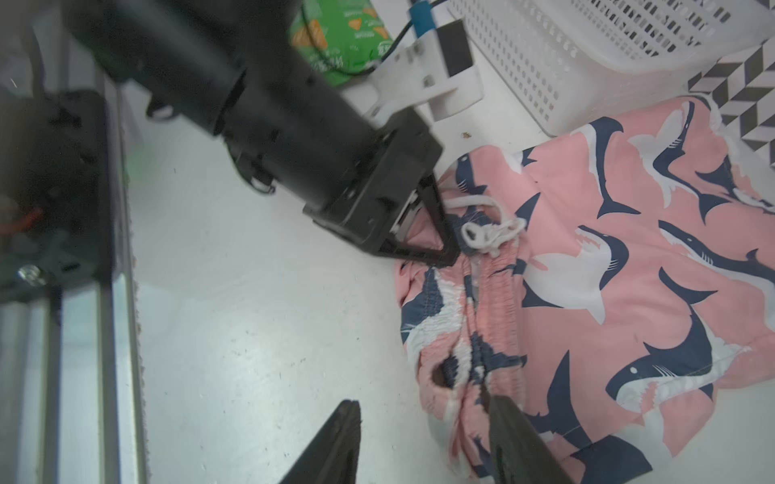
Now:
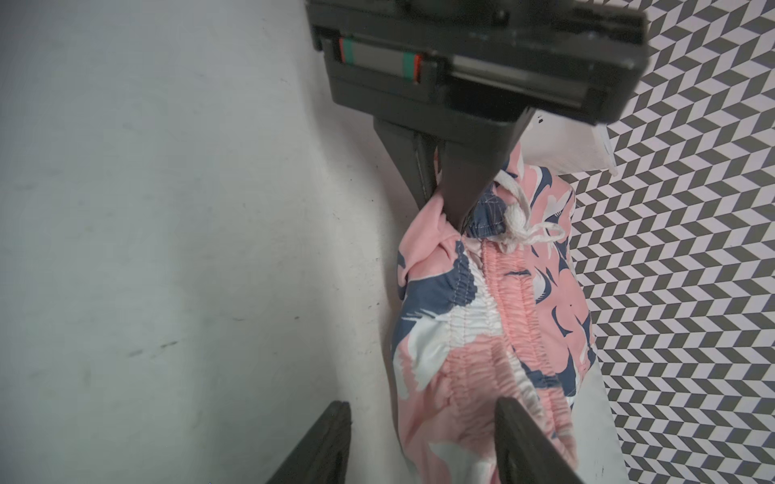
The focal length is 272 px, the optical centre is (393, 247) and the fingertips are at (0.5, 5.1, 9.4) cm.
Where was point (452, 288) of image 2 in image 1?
[423, 306]
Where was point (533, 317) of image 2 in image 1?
[509, 305]
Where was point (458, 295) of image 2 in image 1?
[428, 309]
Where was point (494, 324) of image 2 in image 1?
[454, 324]
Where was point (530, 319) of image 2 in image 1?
[507, 308]
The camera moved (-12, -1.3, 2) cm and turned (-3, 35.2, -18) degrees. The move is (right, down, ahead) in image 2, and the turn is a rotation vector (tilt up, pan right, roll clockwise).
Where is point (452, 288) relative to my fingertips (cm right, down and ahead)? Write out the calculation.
In image 1: (423, 306)
Lens distortion: small
With the camera's turn undone = (423, 306) rotated by (3, -35.2, 18) degrees = (224, 277)
Parallax in x = 224 - 452 = -228 px
Pixels from centre = 224 - 393 = -169 px
Depth = (focal length * move right - pixels from centre * move ahead) / parallax = (272 * (-12) - (-169) * 2) / (-228) = (-3264 - (-338)) / (-228) = -2926 / (-228) = 12.8 cm
Right of the camera = (x - centre x) * depth / focal length = (452 - 393) * 12.8 / 272 = 2.8 cm
Down from the camera = (y - centre y) * depth / focal length = (288 - 247) * 12.8 / 272 = 1.9 cm
From the fingertips = (right, down, depth) - fingertips = (2.8, 1.9, 12.8) - (0.5, 5.1, 9.4) = (2.3, -3.2, 3.4) cm
Between the fingers? no
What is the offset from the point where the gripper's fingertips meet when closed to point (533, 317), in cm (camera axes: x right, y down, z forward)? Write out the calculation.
In image 1: (509, 305)
Lens distortion: small
With the camera's turn undone = (509, 305) rotated by (3, -35.2, 18) degrees = (317, 293)
Parallax in x = 317 - 533 = -216 px
Pixels from centre = 317 - 393 = -76 px
Depth = (focal length * move right - pixels from centre * move ahead) / parallax = (272 * (-12) - (-76) * 2) / (-216) = (-3264 - (-152)) / (-216) = -3112 / (-216) = 14.4 cm
Right of the camera ~ 7.4 cm
Down from the camera ~ 3.4 cm
From the fingertips = (right, down, depth) - fingertips = (7.4, 3.4, 14.4) - (0.5, 5.1, 9.4) = (6.9, -1.7, 5.0) cm
Between the fingers? no
